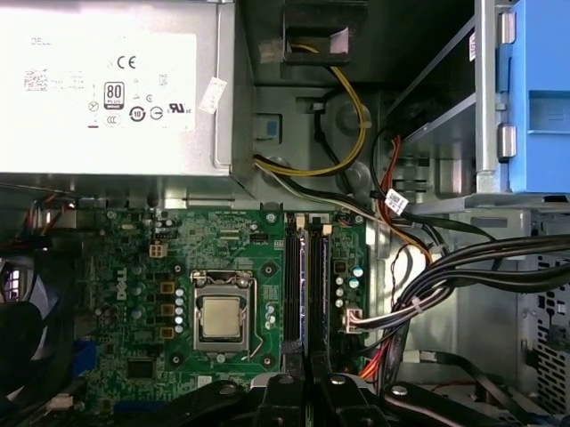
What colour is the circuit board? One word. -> Green
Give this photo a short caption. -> Inside an open desktop computer
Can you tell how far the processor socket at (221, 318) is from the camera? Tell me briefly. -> 284 mm from the camera.
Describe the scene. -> An open computer case is seen from above, with a green circuit board at the lower left and a silver power supply at the upper left. Bundles of cables run across the right side, below a blue plastic part at the top right. Dark gripper parts reach in from the bottom edge.
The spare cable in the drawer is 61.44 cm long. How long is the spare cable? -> 61.44 cm
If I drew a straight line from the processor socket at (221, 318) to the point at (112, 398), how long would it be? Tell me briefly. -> Around 112 mm.
